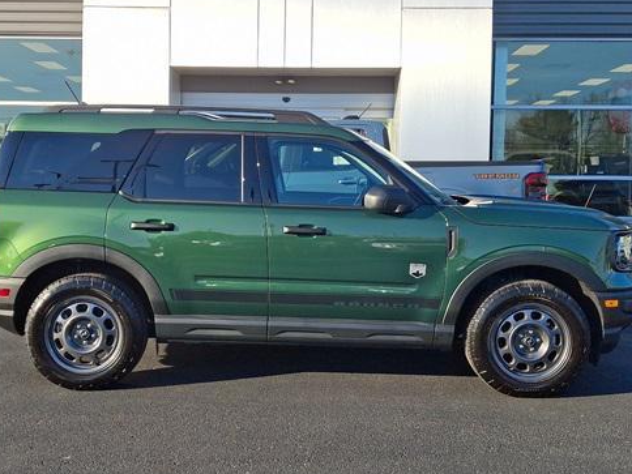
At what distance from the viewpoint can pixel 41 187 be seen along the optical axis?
15.1ft

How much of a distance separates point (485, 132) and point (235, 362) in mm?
8164

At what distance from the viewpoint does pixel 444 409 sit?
14.4 feet

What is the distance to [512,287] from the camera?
4554 mm

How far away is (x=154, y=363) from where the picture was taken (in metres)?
5.25

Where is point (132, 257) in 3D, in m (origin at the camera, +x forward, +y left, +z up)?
(4.50, 1.31, -0.15)

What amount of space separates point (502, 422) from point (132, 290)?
2690 millimetres

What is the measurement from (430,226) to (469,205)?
0.42 m

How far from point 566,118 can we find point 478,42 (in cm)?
283

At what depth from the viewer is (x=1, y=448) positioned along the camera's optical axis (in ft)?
11.7

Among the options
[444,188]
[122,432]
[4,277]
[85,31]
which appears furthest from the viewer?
[85,31]

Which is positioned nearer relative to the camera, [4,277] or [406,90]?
[4,277]

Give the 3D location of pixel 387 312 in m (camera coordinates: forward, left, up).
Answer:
(4.54, -0.50, -0.53)

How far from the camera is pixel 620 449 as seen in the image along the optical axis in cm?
385

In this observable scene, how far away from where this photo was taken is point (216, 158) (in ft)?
15.2

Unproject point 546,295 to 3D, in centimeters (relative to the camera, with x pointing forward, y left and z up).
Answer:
(453, -159, -41)

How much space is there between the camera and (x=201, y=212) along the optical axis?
178 inches

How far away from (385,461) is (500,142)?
10.7 m

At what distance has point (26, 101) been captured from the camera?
13.0 metres

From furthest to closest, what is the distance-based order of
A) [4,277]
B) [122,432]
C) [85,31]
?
[85,31], [4,277], [122,432]

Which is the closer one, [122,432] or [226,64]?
[122,432]

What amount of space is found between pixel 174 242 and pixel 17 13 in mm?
10550

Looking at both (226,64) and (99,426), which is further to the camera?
(226,64)
